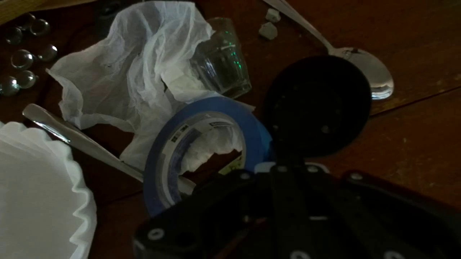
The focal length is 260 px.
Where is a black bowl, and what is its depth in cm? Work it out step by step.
Pixel: (316, 108)
Edges: (295, 62), (339, 149)
Size in the image = √((339 − 295)² + (149 − 62)²) = 97 px
Actual size ≈ 8.2 cm
Depth = focal length × actual size / size in the image = 260 × 8.2 / 97 = 22.0 cm
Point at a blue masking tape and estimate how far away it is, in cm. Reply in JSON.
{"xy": [254, 135], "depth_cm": 16.7}
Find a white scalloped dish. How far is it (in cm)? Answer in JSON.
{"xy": [32, 194], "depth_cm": 23.9}
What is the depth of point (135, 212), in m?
0.243
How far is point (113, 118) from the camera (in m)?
0.234
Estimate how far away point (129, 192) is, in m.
0.245
